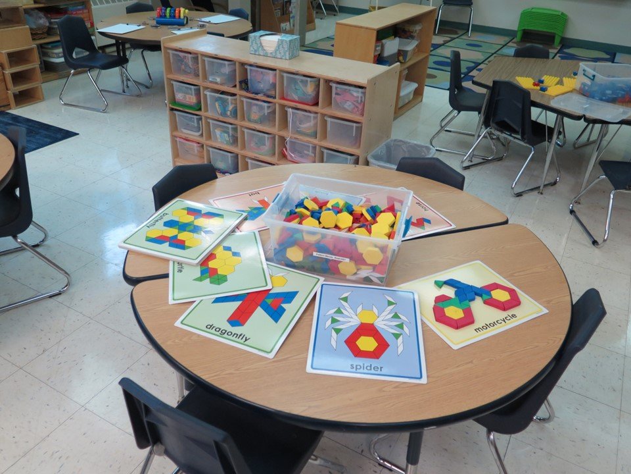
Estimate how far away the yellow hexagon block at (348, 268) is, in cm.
168.7
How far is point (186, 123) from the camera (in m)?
3.89
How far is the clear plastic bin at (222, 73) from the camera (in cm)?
354.7
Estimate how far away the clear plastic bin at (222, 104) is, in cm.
364.5
